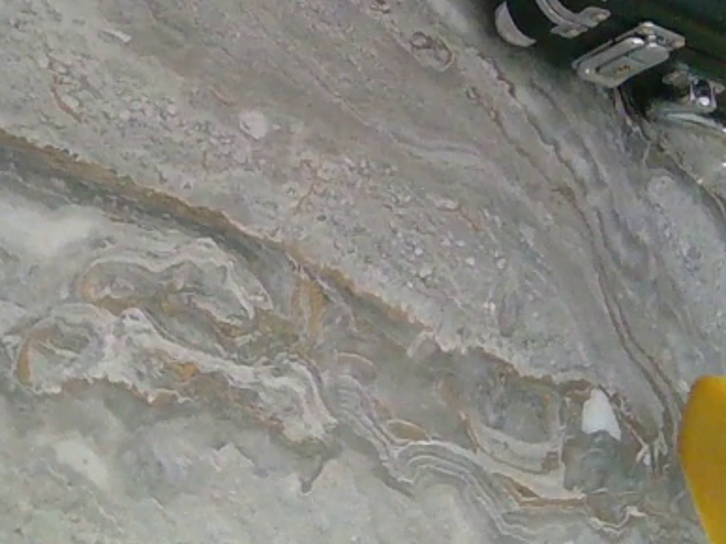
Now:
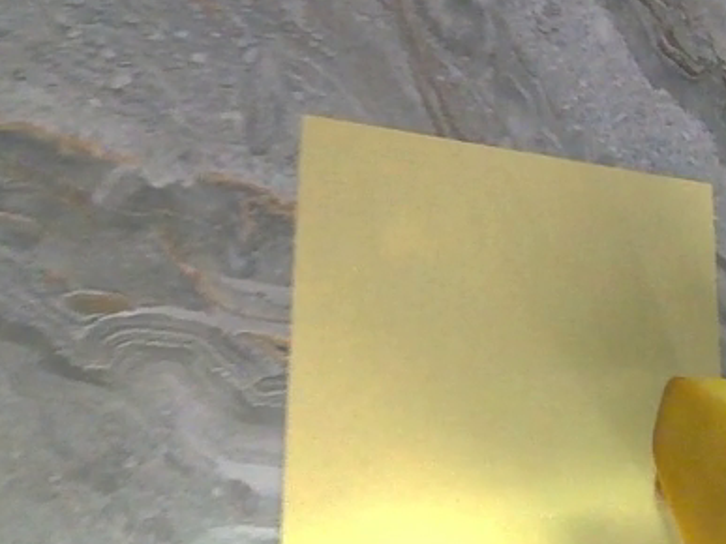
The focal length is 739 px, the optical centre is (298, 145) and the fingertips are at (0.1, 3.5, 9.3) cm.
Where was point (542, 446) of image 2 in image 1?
out of view
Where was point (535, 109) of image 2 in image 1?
[686, 329]
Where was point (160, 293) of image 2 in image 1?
[444, 431]
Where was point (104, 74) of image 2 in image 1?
[415, 265]
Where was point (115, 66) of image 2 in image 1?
[422, 261]
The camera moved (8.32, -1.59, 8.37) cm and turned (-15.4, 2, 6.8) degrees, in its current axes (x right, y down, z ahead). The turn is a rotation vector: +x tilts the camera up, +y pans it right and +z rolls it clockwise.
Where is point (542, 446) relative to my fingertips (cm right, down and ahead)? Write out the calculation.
In image 1: out of view, so can't triangulate
Depth ≈ 24.1 cm
Right of the camera ≈ 8.1 cm
Down from the camera ≈ 9.9 cm
From the fingertips = (right, down, depth) - fingertips = (8.1, 9.9, 24.1) - (0.1, 3.5, 9.3) = (8.0, 6.4, 14.8) cm
Between the fingers? no
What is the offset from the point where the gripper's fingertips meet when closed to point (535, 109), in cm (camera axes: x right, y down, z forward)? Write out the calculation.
In image 1: (686, 329)
Lens distortion: small
Without the rotation = (686, 329) rotated by (15.4, -2, -6.8) degrees = (653, 82)
Shift in x = 653 - 535 = 118 px
Pixels from centre = 653 - 298 = 355 px
Depth = (focal length · move right - pixels from centre · move ahead) / shift = (739 · 8.32 - 355 · 8.37) / 118 = (6148.48 - 2971.35) / 118 = 3177.13 / 118 = 26.9 cm
Right of the camera = (x - centre x) · depth / focal length = (535 - 298) · 26.9 / 739 = 8.6 cm
Down from the camera = (y - centre y) · depth / focal length = (109 - 145) · 26.9 / 739 = -1.3 cm
From the fingertips = (right, down, depth) - fingertips = (8.6, -1.3, 26.9) - (0.1, 3.5, 9.3) = (8.5, -4.8, 17.6) cm
Between the fingers? no
